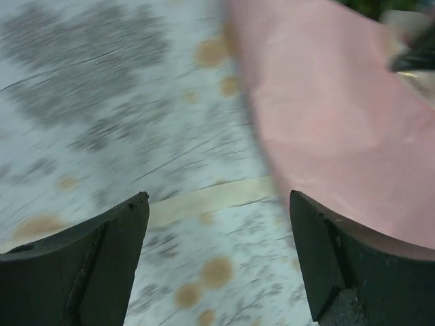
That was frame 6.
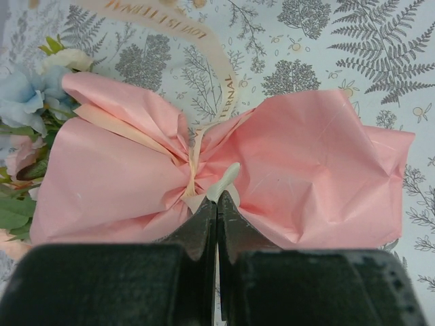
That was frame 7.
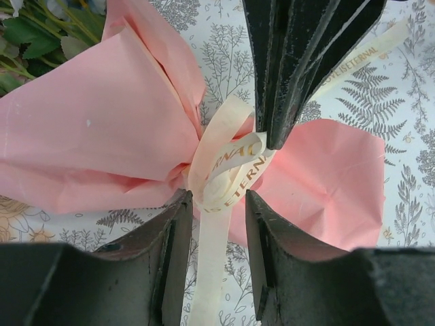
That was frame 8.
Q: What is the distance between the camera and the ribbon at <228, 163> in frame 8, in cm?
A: Depth: 13.9 cm.
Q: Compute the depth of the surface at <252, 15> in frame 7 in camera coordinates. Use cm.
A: It's 33.3 cm away.
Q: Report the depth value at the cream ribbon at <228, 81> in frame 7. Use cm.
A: I'd estimate 32.5 cm.
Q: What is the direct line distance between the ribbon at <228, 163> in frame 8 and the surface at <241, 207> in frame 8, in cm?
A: They're about 9.0 cm apart.
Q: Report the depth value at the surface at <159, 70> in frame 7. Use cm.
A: I'd say 36.1 cm.
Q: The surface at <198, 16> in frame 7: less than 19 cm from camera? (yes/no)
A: No.
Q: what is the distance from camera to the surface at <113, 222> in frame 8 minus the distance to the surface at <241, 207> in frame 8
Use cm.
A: By about 3.6 cm.
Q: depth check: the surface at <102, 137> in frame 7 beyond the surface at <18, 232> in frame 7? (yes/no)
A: No.
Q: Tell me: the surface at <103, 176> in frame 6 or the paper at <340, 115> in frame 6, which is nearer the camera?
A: Closer: the surface at <103, 176> in frame 6
